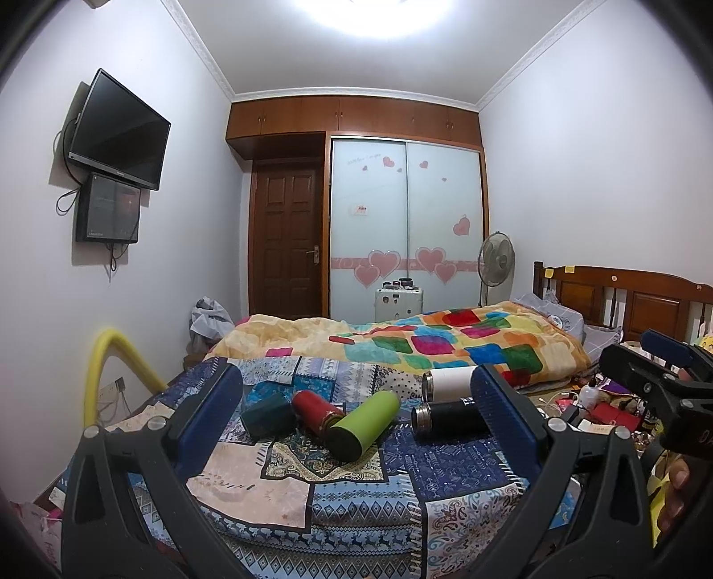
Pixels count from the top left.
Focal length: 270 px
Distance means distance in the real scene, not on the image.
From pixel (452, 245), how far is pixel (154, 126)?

8.2 ft

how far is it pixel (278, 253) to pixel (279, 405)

8.8 ft

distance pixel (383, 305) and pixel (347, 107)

6.2 ft

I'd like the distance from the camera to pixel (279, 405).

1.4 ft

